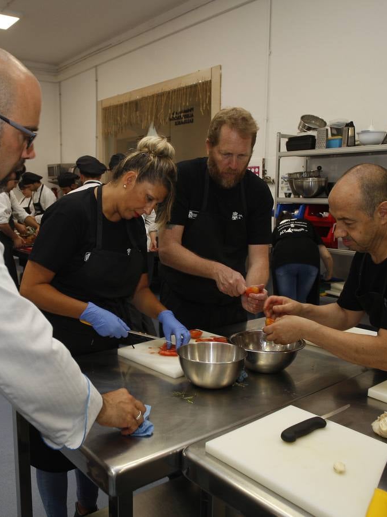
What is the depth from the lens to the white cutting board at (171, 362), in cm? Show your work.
Opposite edges: (125, 359), (224, 338)
True size across the line of sight ≈ 37.6 cm
Size in pixels = √((224 − 125)² + (359 − 338)²) = 101 px
Focal length ≈ 480 px
Depth = focal length × true size / size in pixels = 480 × 37.6 / 101 = 178.7 cm
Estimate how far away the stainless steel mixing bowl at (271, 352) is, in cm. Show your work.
Opposite edges: (228, 339), (296, 356)
True size across the line of sight ≈ 23.9 cm
Size in pixels = √((296 − 228)² + (356 − 339)²) = 70 px
Depth = focal length × true size / size in pixels = 480 × 23.9 / 70 = 163.9 cm
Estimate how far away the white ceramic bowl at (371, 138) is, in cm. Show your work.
Opposite edges: (356, 137), (385, 135)
True size across the line of sight ≈ 24.3 cm
Size in pixels = √((385 − 356)² + (137 − 135)²) = 29 px
Depth = focal length × true size / size in pixels = 480 × 24.3 / 29 = 402.2 cm
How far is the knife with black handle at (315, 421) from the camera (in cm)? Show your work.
Opposite edges: (281, 439), (349, 406)
True size across the line of sight ≈ 19.0 cm
Size in pixels = √((349 − 281)² + (439 − 406)²) = 76 px
Depth = focal length × true size / size in pixels = 480 × 19.0 / 76 = 120.0 cm
